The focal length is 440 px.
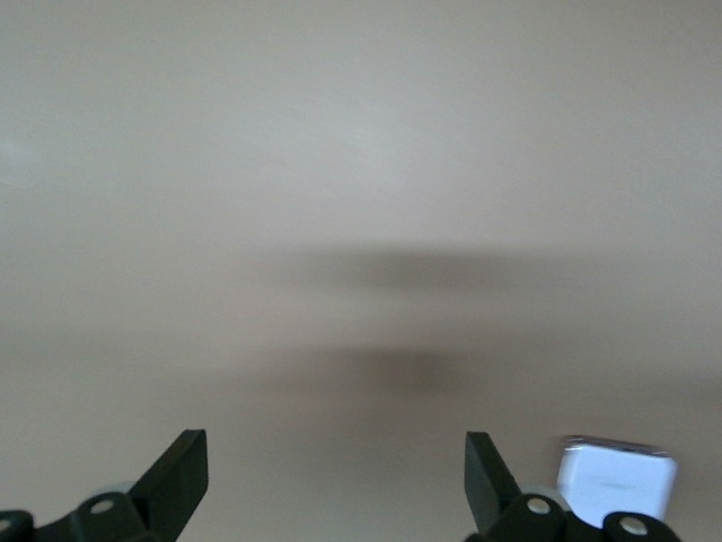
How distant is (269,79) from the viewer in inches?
11.97

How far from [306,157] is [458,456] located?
10.19 inches

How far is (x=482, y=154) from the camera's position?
0.304m

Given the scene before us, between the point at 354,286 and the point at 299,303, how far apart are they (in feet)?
0.146

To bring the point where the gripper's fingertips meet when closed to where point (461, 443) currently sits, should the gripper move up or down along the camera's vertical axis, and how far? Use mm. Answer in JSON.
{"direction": "down", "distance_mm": 70}

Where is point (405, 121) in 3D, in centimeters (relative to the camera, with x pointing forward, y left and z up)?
(30.4, -2.9, 10.7)

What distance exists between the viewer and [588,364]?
0.326m

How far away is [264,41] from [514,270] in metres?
0.239

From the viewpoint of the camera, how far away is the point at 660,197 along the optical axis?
0.989 ft

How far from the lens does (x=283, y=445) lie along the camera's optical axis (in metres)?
0.355

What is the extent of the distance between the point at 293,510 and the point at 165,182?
28.5 centimetres

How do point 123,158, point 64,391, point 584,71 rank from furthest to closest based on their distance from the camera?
point 64,391
point 123,158
point 584,71

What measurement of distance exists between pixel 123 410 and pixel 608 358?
1.268 feet

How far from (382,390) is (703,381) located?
0.781 feet

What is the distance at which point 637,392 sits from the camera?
0.327 meters

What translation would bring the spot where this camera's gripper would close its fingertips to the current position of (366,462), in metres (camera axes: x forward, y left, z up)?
(0.189, -0.012, -0.089)

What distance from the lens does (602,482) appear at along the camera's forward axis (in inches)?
13.20

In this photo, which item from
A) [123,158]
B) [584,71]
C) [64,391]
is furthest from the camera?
[64,391]

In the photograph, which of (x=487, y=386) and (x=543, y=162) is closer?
(x=543, y=162)

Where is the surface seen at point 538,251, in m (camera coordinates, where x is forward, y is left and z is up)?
(0.314, -0.125, 0.018)

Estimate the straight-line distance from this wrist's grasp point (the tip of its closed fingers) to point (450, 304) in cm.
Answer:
18.2

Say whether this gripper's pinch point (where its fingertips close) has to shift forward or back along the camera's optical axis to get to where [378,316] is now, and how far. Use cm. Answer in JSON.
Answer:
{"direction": "forward", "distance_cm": 16.6}

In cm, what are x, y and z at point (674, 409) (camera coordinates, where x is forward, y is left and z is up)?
(32.7, -23.4, -10.1)

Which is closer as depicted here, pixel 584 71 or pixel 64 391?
pixel 584 71

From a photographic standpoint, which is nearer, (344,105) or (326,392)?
(344,105)

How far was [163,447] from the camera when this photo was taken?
36.3cm

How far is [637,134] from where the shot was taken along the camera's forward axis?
0.295m
